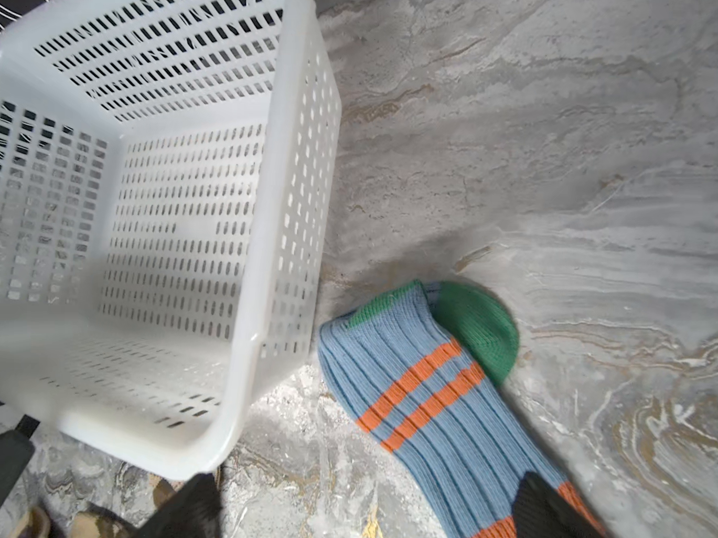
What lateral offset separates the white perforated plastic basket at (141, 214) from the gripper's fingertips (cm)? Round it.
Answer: 22 cm to the left, more or less.
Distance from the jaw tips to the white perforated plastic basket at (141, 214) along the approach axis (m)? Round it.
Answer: Estimated 0.27 m.
